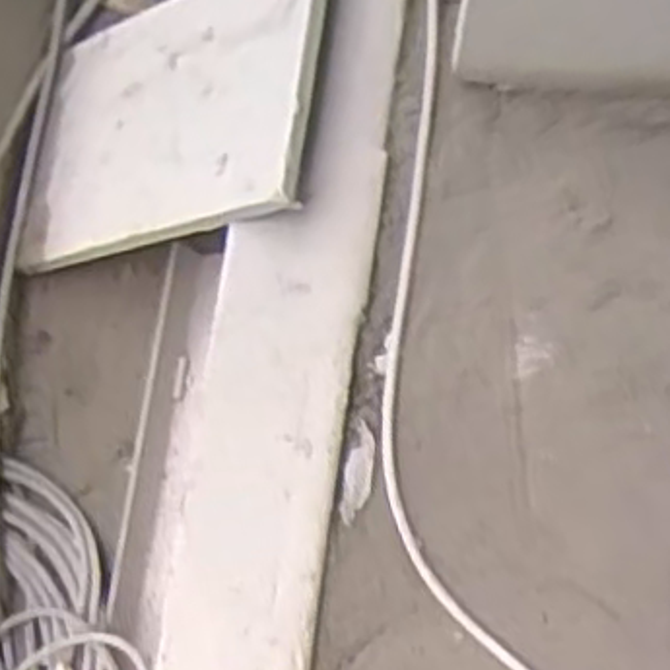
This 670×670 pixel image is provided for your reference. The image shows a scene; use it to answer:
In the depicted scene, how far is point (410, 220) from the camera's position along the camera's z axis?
1032 millimetres

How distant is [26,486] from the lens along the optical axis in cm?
119.8

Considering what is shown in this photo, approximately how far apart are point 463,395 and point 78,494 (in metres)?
0.43

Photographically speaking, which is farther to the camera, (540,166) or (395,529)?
(540,166)

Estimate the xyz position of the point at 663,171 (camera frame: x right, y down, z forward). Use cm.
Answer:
(28.9, -14.3, 104.5)

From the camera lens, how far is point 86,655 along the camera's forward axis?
43.10 inches

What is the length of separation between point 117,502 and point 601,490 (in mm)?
495

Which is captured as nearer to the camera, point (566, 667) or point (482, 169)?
point (566, 667)

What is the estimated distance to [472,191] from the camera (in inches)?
41.47

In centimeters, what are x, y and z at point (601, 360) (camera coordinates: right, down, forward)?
(22.4, 2.1, 99.5)

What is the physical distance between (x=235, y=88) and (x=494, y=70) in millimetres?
224

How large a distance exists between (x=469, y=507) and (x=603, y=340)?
181 mm

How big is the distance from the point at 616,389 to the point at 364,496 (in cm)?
22.9

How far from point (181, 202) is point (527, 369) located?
0.33 metres

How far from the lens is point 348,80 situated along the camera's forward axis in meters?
1.04

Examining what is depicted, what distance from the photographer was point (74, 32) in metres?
1.30

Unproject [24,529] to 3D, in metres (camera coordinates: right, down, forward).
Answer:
(-0.302, 0.190, 1.184)

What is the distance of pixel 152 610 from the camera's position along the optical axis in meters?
1.11

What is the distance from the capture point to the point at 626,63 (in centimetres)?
100.2

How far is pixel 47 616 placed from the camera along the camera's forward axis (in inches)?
44.90
